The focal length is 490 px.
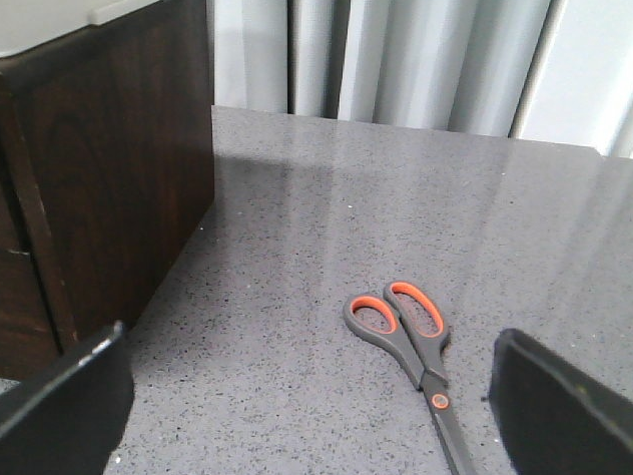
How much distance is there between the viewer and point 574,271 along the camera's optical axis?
46.1 centimetres

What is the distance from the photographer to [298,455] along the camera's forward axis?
0.296m

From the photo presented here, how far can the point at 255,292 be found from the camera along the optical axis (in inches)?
16.00

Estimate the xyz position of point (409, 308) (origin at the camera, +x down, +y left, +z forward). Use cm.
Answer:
(5.8, -7.6, 40.4)

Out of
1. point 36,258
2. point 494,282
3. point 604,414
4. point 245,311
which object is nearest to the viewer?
point 604,414

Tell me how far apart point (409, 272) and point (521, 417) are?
343mm

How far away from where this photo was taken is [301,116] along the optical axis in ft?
2.351

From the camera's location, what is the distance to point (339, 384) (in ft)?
1.111

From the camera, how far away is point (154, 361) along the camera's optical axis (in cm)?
34.2

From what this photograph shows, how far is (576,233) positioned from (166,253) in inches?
16.10

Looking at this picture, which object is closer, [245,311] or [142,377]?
[142,377]

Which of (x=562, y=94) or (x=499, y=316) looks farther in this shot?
(x=562, y=94)

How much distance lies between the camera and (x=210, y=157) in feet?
1.584

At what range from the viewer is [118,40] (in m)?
0.280

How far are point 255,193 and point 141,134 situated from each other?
21.5 centimetres

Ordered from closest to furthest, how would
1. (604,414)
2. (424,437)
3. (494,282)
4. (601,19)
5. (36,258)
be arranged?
1. (604,414)
2. (36,258)
3. (424,437)
4. (494,282)
5. (601,19)

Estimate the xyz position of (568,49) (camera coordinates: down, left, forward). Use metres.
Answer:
(-0.241, -0.323, 0.628)

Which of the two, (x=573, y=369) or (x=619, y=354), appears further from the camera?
(x=619, y=354)

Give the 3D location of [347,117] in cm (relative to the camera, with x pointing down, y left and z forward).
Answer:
(-17.6, -4.5, 71.7)

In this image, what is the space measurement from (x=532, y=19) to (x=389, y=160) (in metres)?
0.253

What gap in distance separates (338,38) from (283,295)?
1.384 feet

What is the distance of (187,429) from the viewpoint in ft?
0.996

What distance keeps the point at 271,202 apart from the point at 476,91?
369 millimetres
